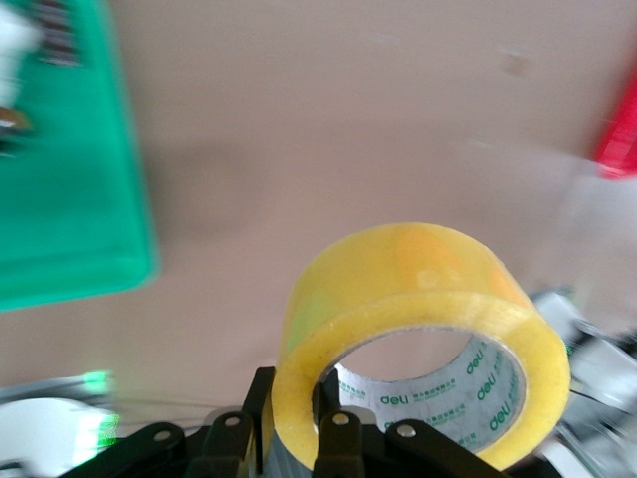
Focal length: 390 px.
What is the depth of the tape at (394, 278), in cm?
13.0
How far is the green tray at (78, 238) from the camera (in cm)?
41.8
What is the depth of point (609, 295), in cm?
107.9
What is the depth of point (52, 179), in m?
0.401
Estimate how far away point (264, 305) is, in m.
0.615
